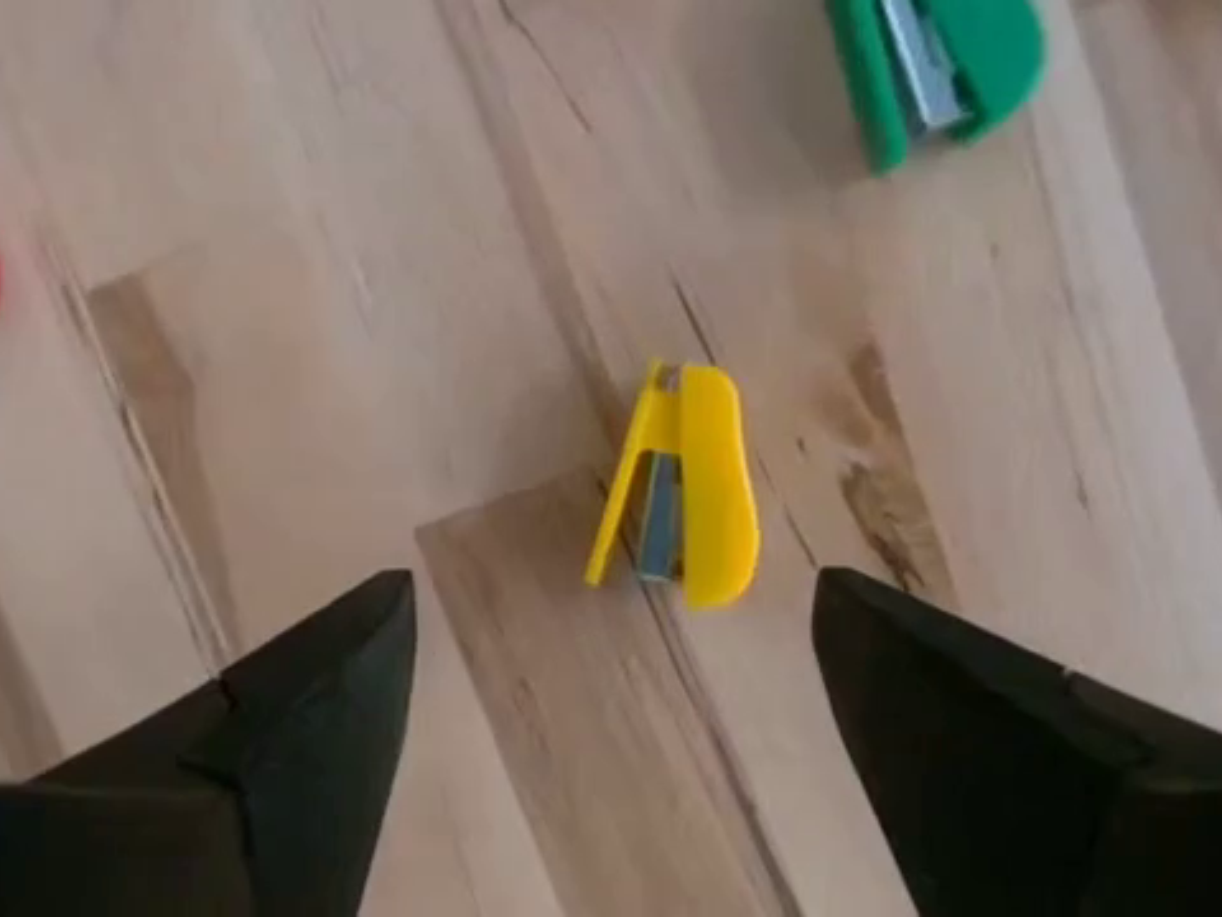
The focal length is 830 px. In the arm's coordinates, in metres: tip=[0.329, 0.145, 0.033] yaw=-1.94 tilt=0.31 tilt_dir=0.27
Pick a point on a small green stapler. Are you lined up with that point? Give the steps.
Small green stapler: pixel (938, 54)
Spot straight below the gripper: (645, 556)
Error right in the image ≈ 0.041 m
Error up in the image ≈ 0.077 m
Image right, in the arm's axes = (cos(yaw), sin(yaw)) = (cos(-1.94), sin(-1.94)) = (-0.361, -0.933)
Image up, in the arm's axes = (-sin(yaw), cos(yaw)) = (0.933, -0.361)
Move = error right * image right + error up * image up = 0.041 * (-0.361, -0.933) + 0.077 * (0.933, -0.361) = (0.057, -0.066) m
New position = tip + move = (0.329, 0.145) + (0.057, -0.066) = (0.386, 0.079) m
Length of the move = sqrt(0.057^2 + (-0.066)^2) = 0.087 m
Lined up (within 0.02 m)? 0.087 >= 0.02, so no
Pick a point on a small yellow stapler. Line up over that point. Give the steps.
Small yellow stapler: pixel (701, 533)
Spot straight below the gripper: (645, 556)
Error right in the image ≈ 0.009 m
Error up in the image ≈ 0.005 m
Image right, in the arm's axes = (cos(yaw), sin(yaw)) = (cos(-1.94), sin(-1.94)) = (-0.361, -0.933)
Image up, in the arm's axes = (-sin(yaw), cos(yaw)) = (0.933, -0.361)
Move = error right * image right + error up * image up = 0.009 * (-0.361, -0.933) + 0.005 * (0.933, -0.361) = (0.001, -0.010) m
New position = tip + move = (0.329, 0.145) + (0.001, -0.010) = (0.330, 0.135) m
Length of the move = sqrt(0.001^2 + (-0.010)^2) = 0.010 m
Lined up already (within 0.02 m)? 0.010 < 0.02, so yes
